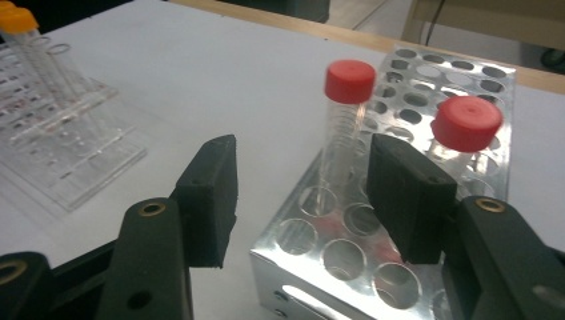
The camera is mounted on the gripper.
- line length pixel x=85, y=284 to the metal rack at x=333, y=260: 4 inches.
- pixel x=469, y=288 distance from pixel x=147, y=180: 10 inches.
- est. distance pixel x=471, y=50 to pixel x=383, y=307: 90 inches.
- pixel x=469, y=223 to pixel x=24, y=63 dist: 13 inches.
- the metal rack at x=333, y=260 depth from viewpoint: 5 inches.
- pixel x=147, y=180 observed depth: 10 inches.
